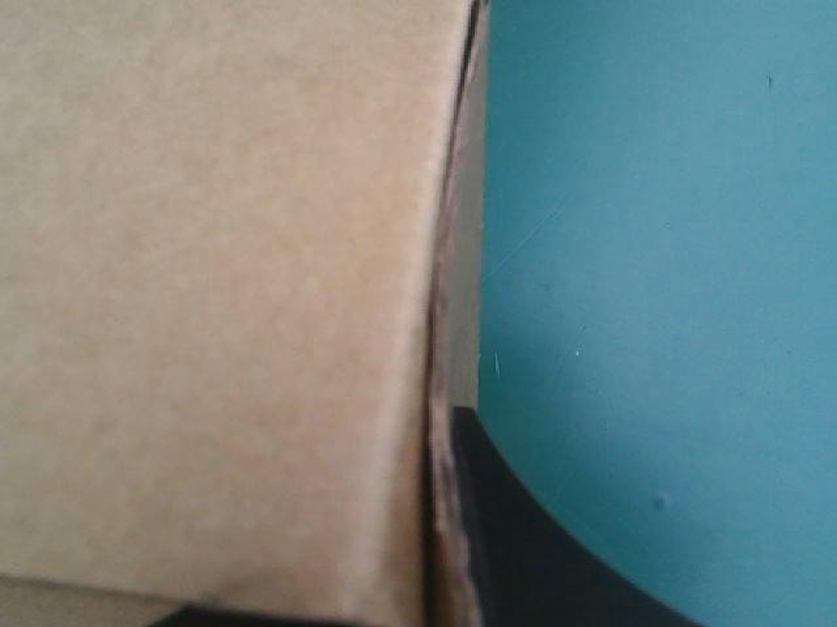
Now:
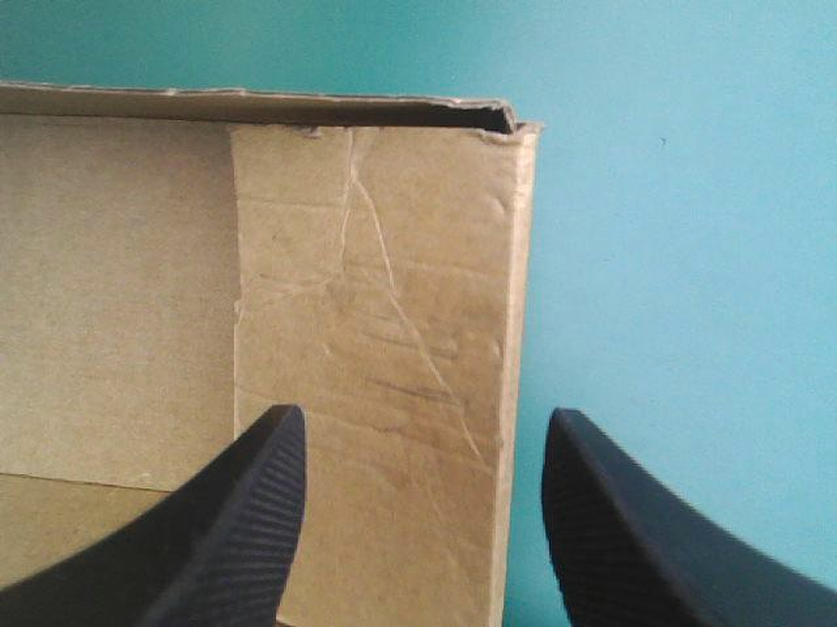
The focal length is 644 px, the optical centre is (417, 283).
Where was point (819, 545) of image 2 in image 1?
out of view
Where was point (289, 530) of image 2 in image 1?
on the gripper
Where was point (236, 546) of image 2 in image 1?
on the gripper
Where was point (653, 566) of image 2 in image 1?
on the gripper
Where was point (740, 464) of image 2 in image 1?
out of view
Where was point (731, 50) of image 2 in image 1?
out of view
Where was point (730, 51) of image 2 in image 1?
out of view
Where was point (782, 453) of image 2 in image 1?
out of view
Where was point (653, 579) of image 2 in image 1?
on the gripper
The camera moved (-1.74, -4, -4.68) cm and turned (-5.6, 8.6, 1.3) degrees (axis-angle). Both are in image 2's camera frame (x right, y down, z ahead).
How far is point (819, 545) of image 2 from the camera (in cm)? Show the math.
Match in image 1: out of view, so can't triangulate
Depth ≈ 28.1 cm
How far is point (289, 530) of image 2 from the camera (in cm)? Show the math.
Match in image 1: it moves with the camera, so can't triangulate
Depth ≈ 11.1 cm
